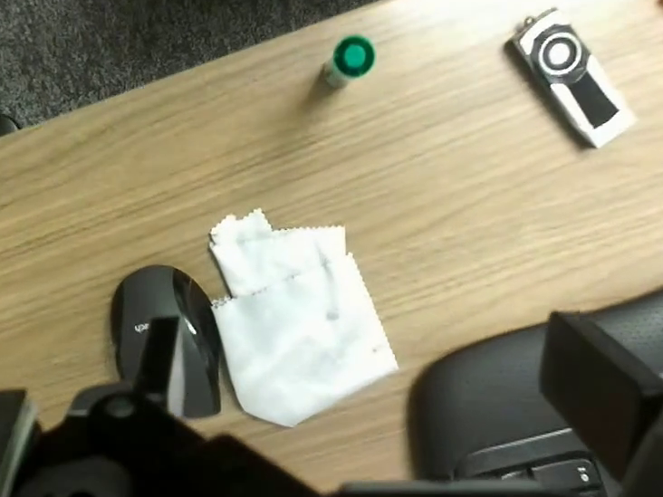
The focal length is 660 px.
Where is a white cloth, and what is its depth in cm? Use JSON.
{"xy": [301, 329], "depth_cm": 44.6}
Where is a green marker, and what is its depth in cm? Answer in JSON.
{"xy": [349, 64], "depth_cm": 36.7}
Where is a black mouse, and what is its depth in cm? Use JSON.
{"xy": [159, 293], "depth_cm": 42.4}
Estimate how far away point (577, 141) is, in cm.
41.1
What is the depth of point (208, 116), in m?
0.427
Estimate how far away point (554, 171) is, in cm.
41.6
